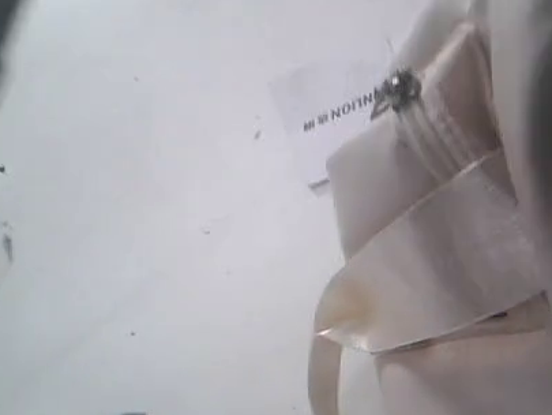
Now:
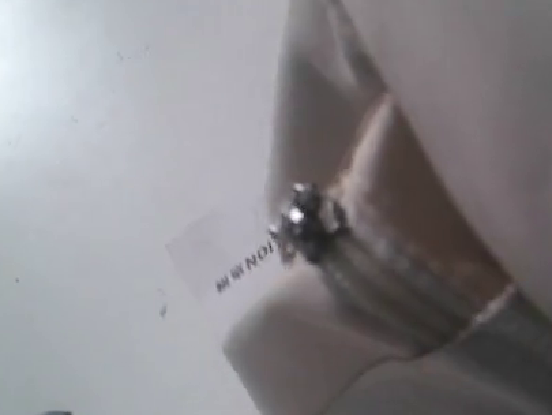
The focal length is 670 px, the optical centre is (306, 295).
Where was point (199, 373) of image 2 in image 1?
[283, 184]
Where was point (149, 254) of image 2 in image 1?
[257, 82]
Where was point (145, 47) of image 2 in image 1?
out of view
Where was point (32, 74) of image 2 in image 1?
out of view
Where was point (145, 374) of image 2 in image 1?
[239, 176]
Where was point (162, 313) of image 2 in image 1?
[261, 132]
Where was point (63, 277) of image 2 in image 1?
[180, 83]
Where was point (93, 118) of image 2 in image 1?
out of view
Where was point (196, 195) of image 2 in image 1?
[306, 44]
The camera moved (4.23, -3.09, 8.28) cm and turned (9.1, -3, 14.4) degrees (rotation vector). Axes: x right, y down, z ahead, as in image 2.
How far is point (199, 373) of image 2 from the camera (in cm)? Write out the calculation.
Same point in image 1: (283, 184)
Lens distortion: small
Without the rotation = (283, 184) rotated by (-9.1, 3, -14.4) degrees = (305, 295)
Shift in x = 305 - 199 = 106 px
Pixels from centre = 305 - 306 = -1 px
Depth = (focal length * move right - pixels from centre * move ahead) / shift = (670 * 4.23 - (-1) * 8.28) / 106 = (2834.1 - (-8.28)) / 106 = 2842.38 / 106 = 26.8 cm
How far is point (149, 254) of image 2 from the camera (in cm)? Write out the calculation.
Same point in image 1: (257, 82)
Lens distortion: small
Without the rotation = (257, 82) rotated by (-9.1, 3, -14.4) degrees = (257, 208)
Shift in x = 257 - 149 = 108 px
Pixels from centre = 257 - 306 = -49 px
Depth = (focal length * move right - pixels from centre * move ahead) / shift = (670 * 4.23 - (-49) * 8.28) / 108 = (2834.1 - (-405.72)) / 108 = 3239.82 / 108 = 30.0 cm
